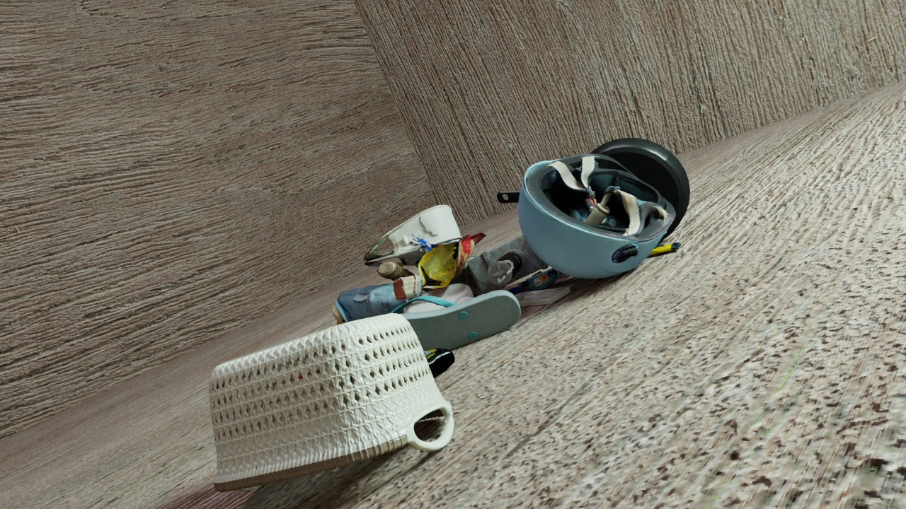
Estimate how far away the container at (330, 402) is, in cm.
68.2
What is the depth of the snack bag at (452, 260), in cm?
120.6
